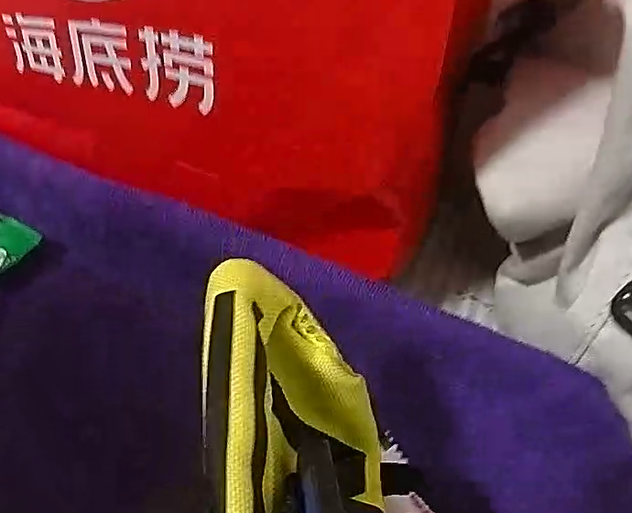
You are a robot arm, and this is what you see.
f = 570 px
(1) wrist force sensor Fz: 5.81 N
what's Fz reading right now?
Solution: Fz is reading 5.81 N.
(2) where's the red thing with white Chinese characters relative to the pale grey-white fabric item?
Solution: The red item is to the left of the pale fabric item.
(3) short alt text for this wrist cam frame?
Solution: Yellow and black fabric item over purple cloth
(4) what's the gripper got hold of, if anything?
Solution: Unclear, no distinct gripper fingers visible
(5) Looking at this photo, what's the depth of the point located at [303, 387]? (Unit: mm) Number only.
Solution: 118
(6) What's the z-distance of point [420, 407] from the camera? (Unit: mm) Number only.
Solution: 185
